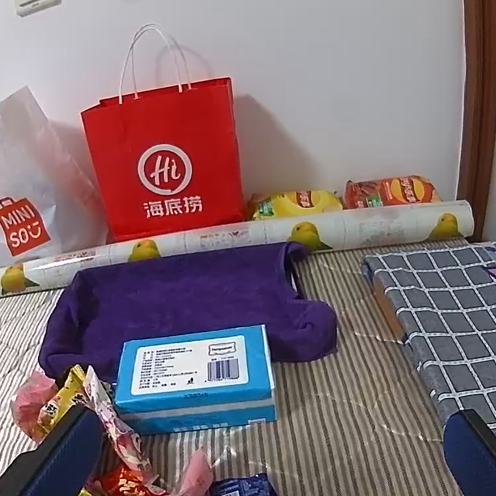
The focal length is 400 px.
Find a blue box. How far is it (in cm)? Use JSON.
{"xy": [212, 379], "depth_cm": 37.2}
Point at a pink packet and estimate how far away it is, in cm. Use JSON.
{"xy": [198, 476], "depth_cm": 30.5}
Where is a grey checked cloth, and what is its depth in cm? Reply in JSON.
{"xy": [488, 344], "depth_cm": 42.7}
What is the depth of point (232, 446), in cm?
37.5
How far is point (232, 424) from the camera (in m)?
0.392
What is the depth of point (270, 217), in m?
0.673
